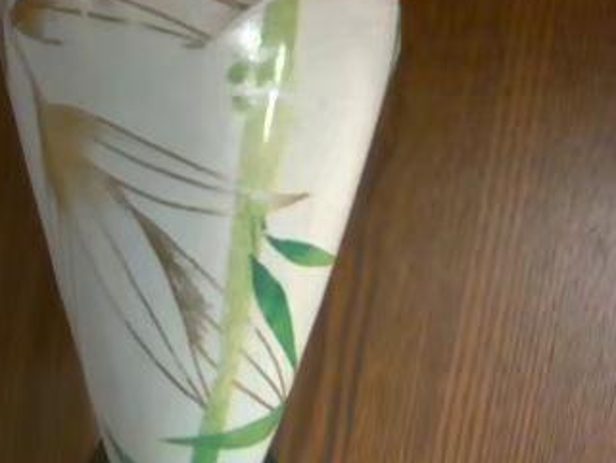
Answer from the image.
estimated 3D distance, pixel <300, 433> to pixel <438, 365> ... 43 mm.
measured distance pixel <486, 114> to pixel <121, 331> ... 155 mm.
measured depth of pixel <486, 114> ... 191 mm.
distant one of pixel <121, 331>, pixel <574, 458> ... Pixel <574, 458>.
range pixel <555, 87> to pixel <603, 152> ... 23 mm.
pixel <603, 152> camera range ... 194 mm.
